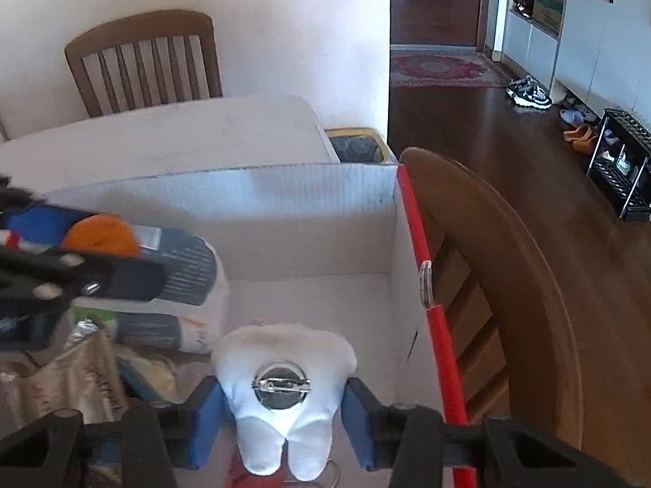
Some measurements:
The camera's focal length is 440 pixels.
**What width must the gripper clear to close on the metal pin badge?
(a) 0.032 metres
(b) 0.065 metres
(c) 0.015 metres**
c

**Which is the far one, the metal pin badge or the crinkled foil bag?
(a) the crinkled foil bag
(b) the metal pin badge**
a

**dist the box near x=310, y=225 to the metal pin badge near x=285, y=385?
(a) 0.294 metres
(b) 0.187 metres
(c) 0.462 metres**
b

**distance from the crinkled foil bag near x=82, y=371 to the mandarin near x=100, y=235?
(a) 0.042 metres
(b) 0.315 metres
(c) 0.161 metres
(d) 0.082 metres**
d

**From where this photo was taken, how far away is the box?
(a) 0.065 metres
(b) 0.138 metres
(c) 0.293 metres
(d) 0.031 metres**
c

